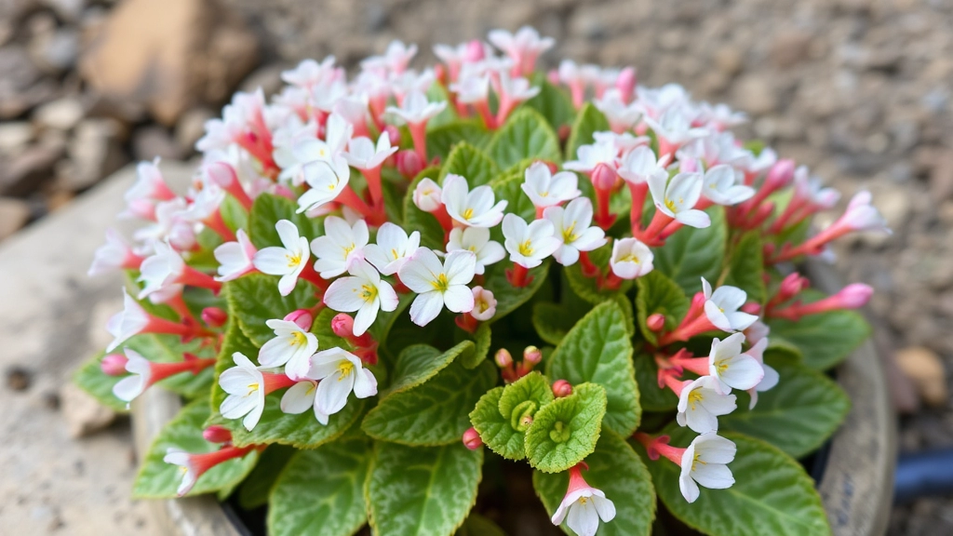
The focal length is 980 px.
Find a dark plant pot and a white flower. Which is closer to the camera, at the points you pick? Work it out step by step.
Dark plant pot: pixel (836, 462), depth ≈ 35.3 cm
White flower: pixel (438, 283), depth ≈ 29.0 cm
Depths: 29.0 < 35.3
Closer: white flower
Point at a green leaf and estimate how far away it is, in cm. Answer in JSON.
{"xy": [431, 408], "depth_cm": 31.8}
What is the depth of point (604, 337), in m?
0.314
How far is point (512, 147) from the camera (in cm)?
37.3
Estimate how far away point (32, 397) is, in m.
0.450
